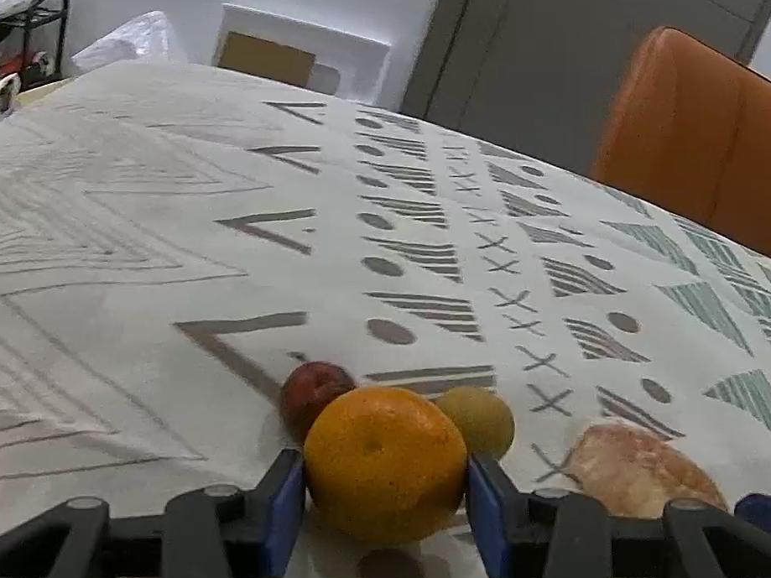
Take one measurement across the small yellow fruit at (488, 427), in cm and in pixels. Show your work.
Actual size ~ 2.6 cm
Opposite edges: (458, 386), (506, 452)
Size in pixels = sqrt((506 - 458)**2 + (452 - 386)**2) = 82 px
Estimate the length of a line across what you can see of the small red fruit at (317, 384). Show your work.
Actual size ~ 2.3 cm
Opposite edges: (283, 420), (337, 365)
Size in pixels = sqrt((337 - 283)**2 + (420 - 365)**2) = 77 px
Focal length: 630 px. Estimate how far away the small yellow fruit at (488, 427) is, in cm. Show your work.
Distance = focal length * actual size / size in pixels = 630 * 2.6 / 82 = 20.0 cm
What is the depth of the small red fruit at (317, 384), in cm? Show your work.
Distance = focal length * actual size / size in pixels = 630 * 2.3 / 77 = 18.8 cm
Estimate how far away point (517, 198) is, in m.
0.39
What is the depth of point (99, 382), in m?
0.17
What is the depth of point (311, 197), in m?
0.30
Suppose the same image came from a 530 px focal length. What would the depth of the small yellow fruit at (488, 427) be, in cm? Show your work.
Distance = focal length * actual size / size in pixels = 530 * 2.6 / 82 = 16.8 cm
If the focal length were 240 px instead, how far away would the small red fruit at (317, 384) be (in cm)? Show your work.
Distance = focal length * actual size / size in pixels = 240 * 2.3 / 77 = 7.2 cm
